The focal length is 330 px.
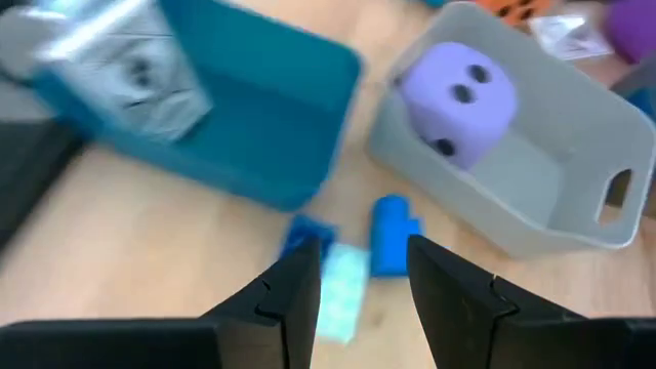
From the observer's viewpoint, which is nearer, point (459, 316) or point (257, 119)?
point (459, 316)

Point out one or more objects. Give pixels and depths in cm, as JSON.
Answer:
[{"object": "crinkly silver packet", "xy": [128, 67], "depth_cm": 20.3}]

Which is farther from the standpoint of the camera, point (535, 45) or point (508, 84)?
point (535, 45)

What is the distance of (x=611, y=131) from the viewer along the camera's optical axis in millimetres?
279

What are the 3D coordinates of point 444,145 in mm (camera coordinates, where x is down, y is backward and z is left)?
(-31, -237, -81)

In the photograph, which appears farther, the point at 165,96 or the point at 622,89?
the point at 622,89

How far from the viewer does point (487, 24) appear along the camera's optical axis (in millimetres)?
283

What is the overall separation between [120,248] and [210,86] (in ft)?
0.495

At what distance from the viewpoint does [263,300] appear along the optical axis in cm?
6.3

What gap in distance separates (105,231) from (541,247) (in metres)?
0.316

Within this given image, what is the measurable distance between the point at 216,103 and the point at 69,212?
0.136 metres

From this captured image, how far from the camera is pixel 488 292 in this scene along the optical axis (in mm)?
66

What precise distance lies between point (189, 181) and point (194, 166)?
0.035 metres

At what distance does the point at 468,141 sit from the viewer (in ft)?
0.750

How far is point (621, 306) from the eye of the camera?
28.4 cm

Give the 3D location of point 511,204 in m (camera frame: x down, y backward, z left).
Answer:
(0.015, -0.302, -0.166)

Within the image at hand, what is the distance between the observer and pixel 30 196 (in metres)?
0.216

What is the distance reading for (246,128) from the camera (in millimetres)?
282
